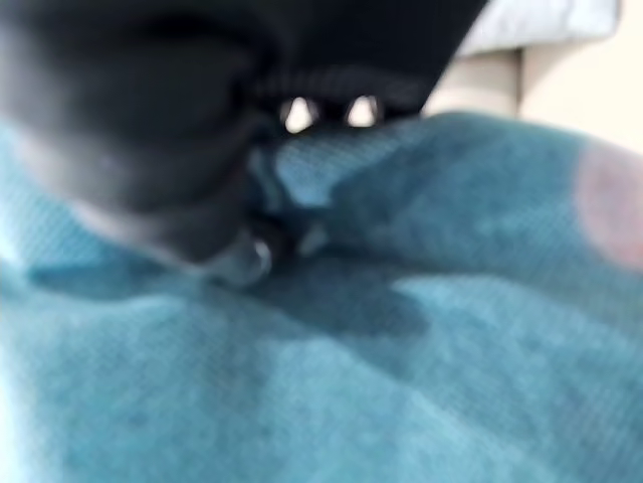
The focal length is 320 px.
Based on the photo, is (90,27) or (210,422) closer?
(90,27)

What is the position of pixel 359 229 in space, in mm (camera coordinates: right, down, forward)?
(15, -8, 89)

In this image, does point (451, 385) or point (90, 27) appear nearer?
point (90, 27)

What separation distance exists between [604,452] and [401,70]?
9.5cm

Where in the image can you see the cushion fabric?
(422,382)

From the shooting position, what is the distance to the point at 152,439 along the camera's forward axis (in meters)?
0.074

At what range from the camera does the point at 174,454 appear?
0.074 meters

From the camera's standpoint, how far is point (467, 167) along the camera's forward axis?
0.084m

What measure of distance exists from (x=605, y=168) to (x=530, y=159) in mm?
22

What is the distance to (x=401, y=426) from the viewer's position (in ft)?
0.259

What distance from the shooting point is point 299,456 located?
7.6 cm

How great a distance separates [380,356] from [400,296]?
17 millimetres

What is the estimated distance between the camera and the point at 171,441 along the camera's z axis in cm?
7.5

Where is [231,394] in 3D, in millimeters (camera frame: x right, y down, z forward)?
(-19, 34, 79)

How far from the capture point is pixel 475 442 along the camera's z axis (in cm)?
7.6

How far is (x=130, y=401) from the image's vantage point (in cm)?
7.6
